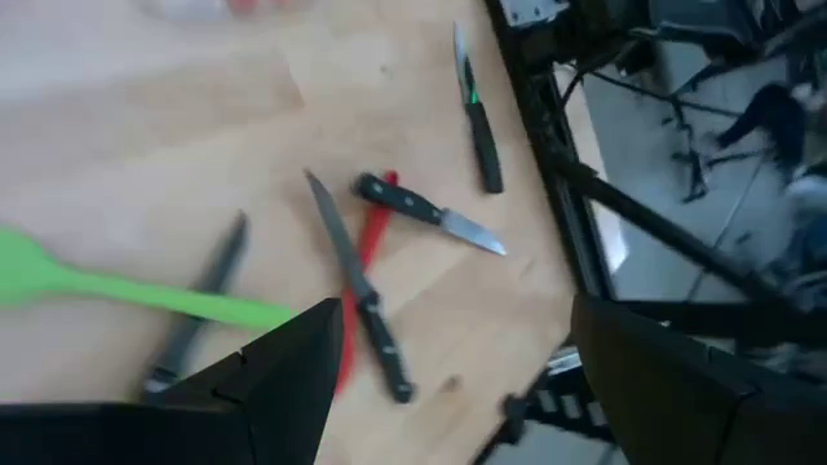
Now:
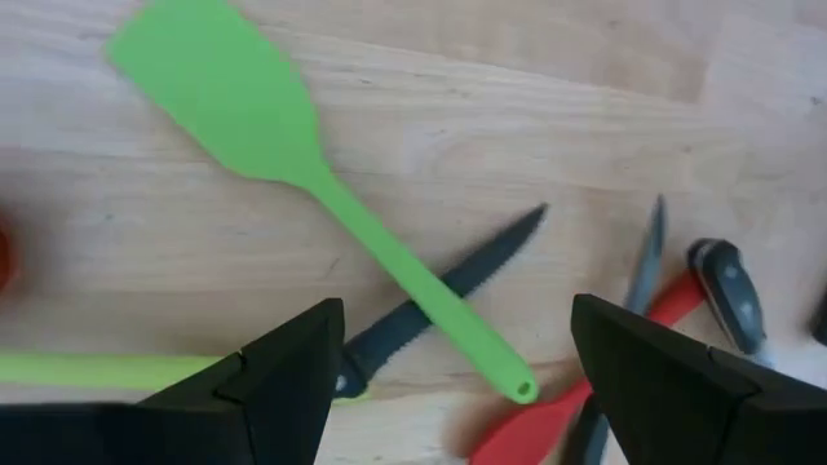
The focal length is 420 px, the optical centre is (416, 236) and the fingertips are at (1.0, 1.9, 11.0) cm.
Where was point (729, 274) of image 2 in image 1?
[378, 189]
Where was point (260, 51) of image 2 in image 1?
out of view
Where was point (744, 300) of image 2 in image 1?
[405, 197]
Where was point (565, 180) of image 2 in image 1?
[249, 189]
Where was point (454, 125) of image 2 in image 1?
[146, 202]
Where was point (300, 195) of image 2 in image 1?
[61, 295]
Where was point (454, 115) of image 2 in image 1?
[142, 194]
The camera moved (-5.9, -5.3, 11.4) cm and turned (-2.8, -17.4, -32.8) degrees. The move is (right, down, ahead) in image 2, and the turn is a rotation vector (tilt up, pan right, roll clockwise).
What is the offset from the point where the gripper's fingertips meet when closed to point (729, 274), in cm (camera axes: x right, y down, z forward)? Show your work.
Match in image 1: (378, 189)
Lens distortion: small
Corrected for the turn = (378, 189) rotated by (2.8, 17.4, 32.8) degrees = (539, 190)
Parallax in x = 539 - 729 = -190 px
Pixels from centre = 539 - 416 = 123 px
Depth = (focal length · move right - pixels from centre · move ahead) / parallax = (420 · (-5.9) - 123 · 11.4) / (-190) = (-2478 - 1402.2) / (-190) = -3880.2 / (-190) = 20.4 cm
Right of the camera ≈ 15.4 cm
Down from the camera ≈ 1.9 cm
Offset = (right, down, depth) - fingertips = (15.4, 1.9, 20.4) - (1.0, 1.9, 11.0) = (14.4, 0.0, 9.4) cm
Between the fingers? no
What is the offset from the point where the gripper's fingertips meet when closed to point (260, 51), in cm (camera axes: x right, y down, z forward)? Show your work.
Match in image 1: out of view, so can't triangulate
Estimated depth ≈ 13.5 cm
Right of the camera = (x - centre x) · depth / focal length = (260 - 416) · 13.5 / 420 = -5.0 cm
Down from the camera = (y - centre y) · depth / focal length = (51 - 236) · 13.5 / 420 = -5.9 cm
Offset = (right, down, depth) - fingertips = (-5.0, -5.9, 13.5) - (1.0, 1.9, 11.0) = (-6.0, -7.8, 2.5) cm
Between the fingers? no
